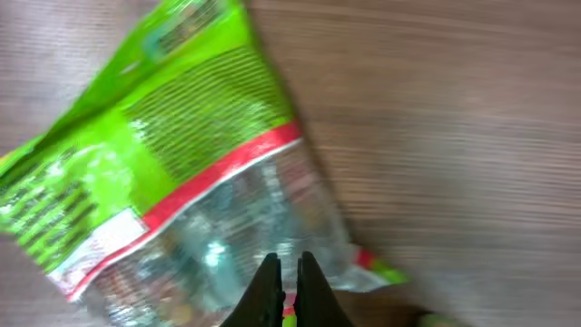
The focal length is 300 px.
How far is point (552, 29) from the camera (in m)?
0.165
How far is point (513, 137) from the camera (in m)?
0.170
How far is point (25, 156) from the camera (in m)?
0.125
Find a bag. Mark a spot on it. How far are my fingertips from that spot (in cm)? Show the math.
Where the fingertips would meet: at (288, 268), depth ≈ 9.5 cm
Bag: at (164, 187), depth ≈ 12.7 cm
Forward = object depth - fingertip depth = 12.7 - 9.5 = 3.2 cm
Right of the fingertips ≈ -5.4 cm
Down from the fingertips ≈ -2.4 cm
Distance = √(forward² + right² + down²) = √(3.2² + (-5.4)² + (-2.4)²) = 6.7 cm
